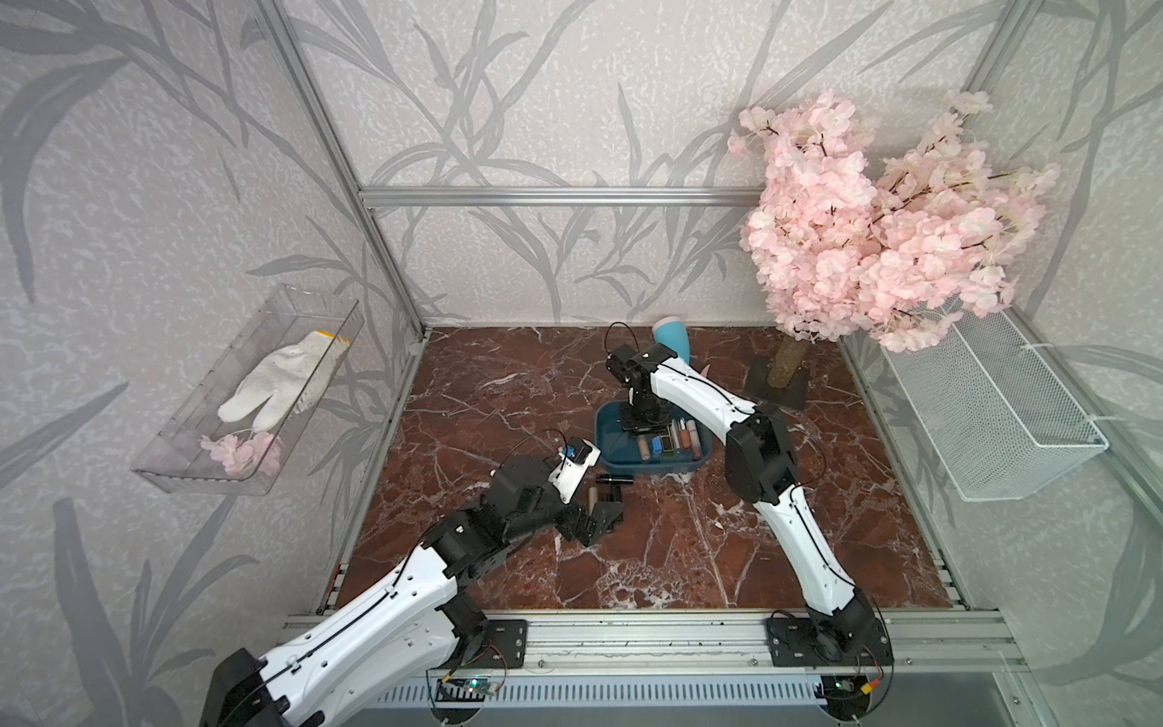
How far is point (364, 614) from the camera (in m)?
0.465
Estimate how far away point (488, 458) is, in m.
0.985
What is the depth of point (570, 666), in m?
0.738
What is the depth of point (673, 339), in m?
1.136
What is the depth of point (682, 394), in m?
0.705
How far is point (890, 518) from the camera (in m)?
0.895
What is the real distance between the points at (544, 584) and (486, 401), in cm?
44.7
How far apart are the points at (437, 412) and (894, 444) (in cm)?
108.9
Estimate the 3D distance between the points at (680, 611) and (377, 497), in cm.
64.3
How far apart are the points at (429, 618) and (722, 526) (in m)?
0.541
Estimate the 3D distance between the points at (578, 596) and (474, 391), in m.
0.537
